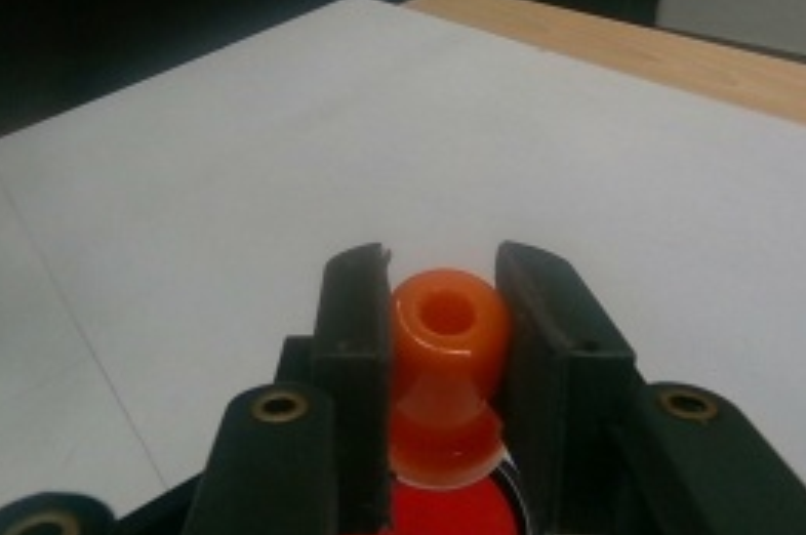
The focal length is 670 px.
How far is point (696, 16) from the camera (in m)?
1.552
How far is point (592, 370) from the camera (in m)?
0.073
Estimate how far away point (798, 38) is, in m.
1.411
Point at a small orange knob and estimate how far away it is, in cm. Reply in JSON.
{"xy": [450, 312], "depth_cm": 9.5}
